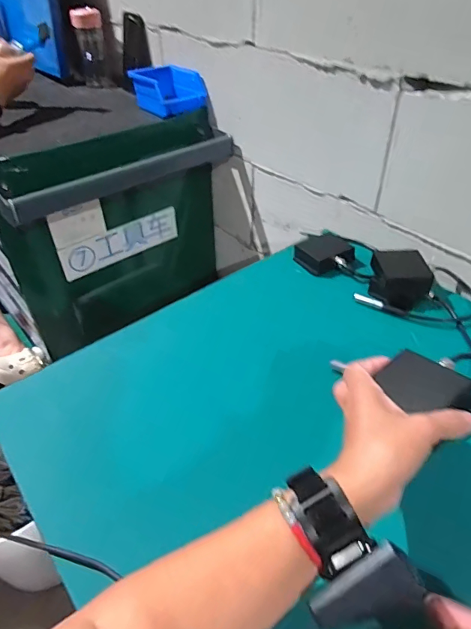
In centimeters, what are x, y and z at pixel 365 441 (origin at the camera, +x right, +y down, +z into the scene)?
(9.4, 9.2, 31.4)

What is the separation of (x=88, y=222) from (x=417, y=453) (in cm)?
72.8

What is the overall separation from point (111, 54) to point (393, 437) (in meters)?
1.161

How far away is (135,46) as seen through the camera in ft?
3.375

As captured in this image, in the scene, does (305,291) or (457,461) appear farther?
(305,291)

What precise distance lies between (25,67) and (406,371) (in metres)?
0.904

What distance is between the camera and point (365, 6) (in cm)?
57.2

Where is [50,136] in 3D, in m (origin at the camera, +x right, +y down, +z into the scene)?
(-0.337, -0.325, 0.789)

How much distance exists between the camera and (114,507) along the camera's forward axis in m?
0.470

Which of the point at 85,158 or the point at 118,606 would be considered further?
the point at 85,158

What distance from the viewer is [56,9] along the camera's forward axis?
1.060 m

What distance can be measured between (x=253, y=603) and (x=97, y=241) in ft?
2.448

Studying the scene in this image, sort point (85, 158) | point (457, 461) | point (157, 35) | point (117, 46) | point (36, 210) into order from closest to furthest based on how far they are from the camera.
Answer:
point (457, 461) → point (36, 210) → point (85, 158) → point (157, 35) → point (117, 46)

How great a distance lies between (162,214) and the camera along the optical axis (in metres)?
0.944

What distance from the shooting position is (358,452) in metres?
0.311

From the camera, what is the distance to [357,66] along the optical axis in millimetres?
618

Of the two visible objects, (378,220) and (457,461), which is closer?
(457,461)

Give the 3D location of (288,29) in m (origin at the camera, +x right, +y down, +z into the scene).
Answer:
(0.082, -0.439, 0.667)

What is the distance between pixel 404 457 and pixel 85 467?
34.3cm

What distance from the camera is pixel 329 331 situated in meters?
0.582

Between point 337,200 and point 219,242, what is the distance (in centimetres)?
42.5

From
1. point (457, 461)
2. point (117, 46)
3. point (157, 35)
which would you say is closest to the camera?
point (457, 461)

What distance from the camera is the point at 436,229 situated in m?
0.626
